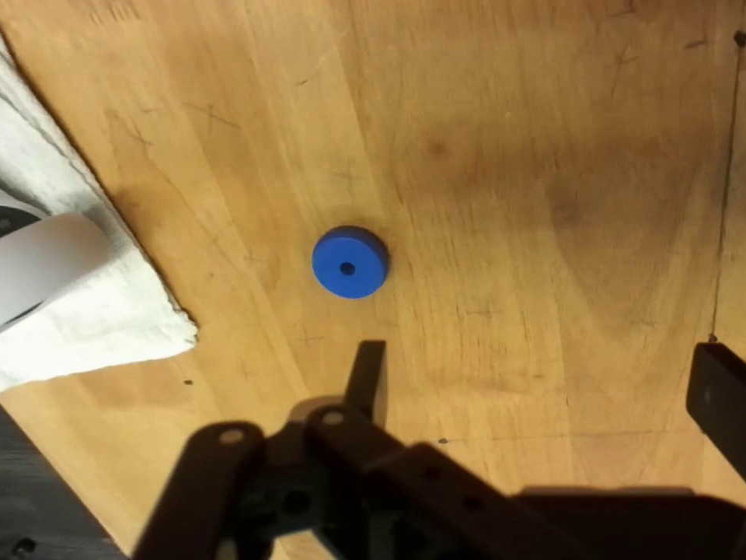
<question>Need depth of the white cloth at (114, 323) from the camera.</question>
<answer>320 mm</answer>
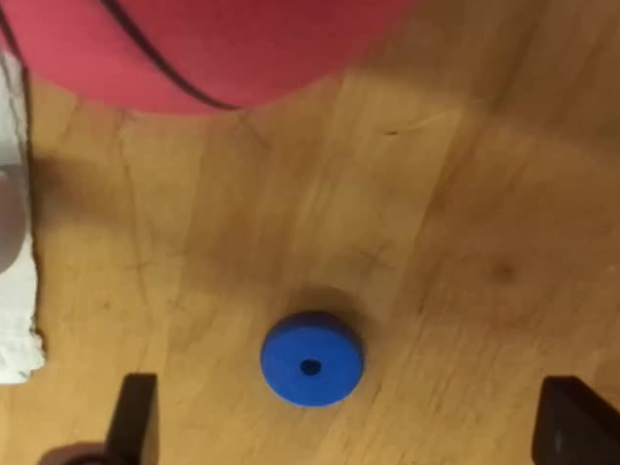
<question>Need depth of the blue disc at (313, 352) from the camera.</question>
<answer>256 mm</answer>
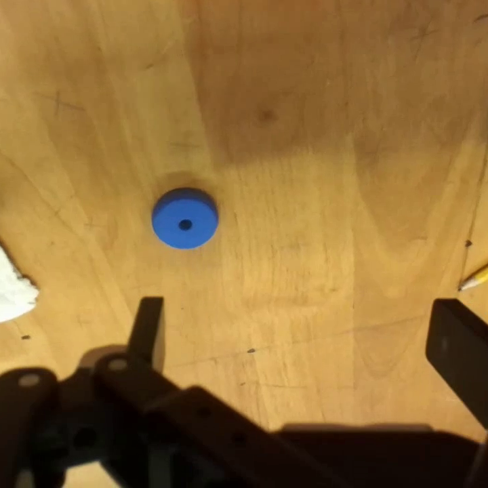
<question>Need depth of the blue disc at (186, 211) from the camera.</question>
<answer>272 mm</answer>
